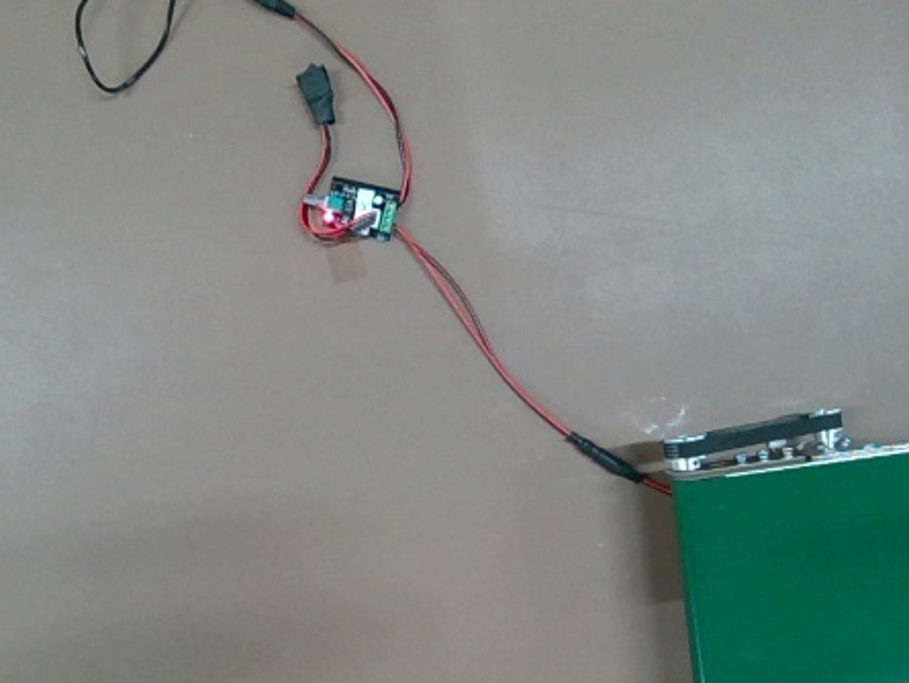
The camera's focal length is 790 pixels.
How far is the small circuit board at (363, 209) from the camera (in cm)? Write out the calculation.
True size ≈ 4.9 cm
Edges: (325, 201), (395, 217)
Size in the image = √((395 - 325)² + (217 - 201)²) = 72 px
Distance from the camera = focal length · true size / size in the image = 790 · 4.9 / 72 = 53.8 cm
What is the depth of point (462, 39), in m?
0.536
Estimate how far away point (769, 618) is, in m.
0.500
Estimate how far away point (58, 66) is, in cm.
55.6
